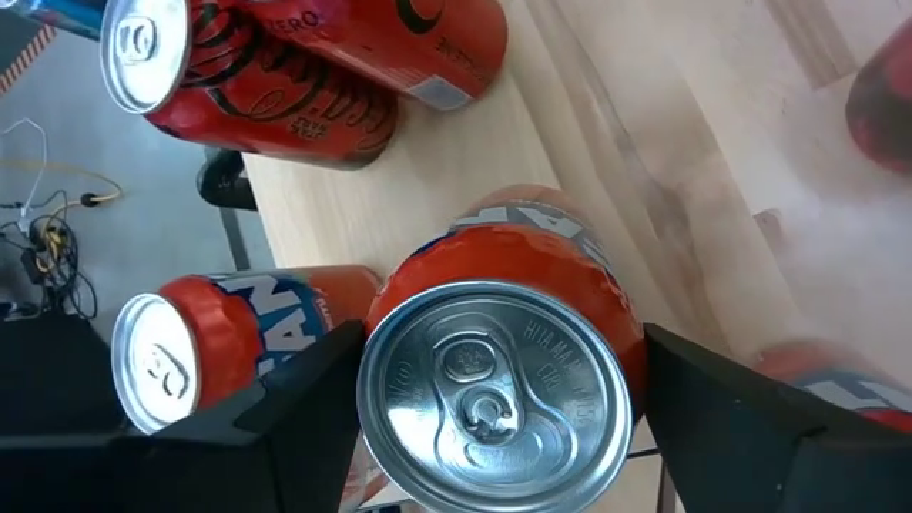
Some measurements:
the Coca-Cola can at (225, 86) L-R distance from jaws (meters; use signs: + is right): -0.096
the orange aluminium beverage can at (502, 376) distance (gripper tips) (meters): 0.022
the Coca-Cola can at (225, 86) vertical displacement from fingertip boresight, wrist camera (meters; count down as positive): -0.058
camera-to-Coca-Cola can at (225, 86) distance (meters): 0.168
